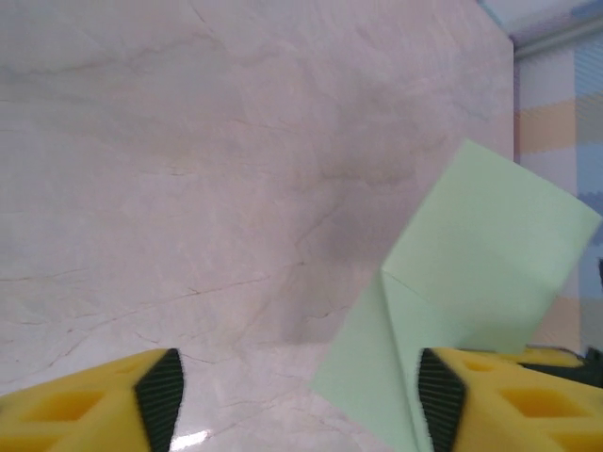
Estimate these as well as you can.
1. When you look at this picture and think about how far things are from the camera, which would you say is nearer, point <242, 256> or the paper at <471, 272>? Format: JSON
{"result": "paper at <471, 272>"}
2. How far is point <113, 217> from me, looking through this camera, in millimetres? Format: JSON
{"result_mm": 217}
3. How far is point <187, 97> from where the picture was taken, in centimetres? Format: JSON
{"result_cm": 25}
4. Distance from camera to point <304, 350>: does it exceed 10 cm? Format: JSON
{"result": true}
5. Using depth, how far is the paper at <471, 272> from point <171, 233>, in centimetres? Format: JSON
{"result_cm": 19}
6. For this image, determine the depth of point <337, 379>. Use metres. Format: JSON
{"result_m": 0.24}
